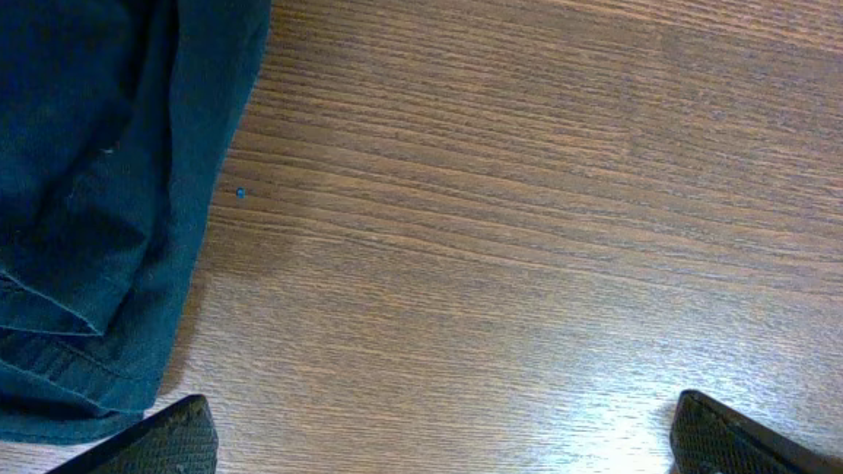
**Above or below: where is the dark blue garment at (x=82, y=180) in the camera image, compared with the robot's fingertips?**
above

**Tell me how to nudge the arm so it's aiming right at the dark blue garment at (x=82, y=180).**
left 10.4 centimetres; up 3.1 centimetres

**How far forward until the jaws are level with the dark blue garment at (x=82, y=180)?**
5.9 centimetres

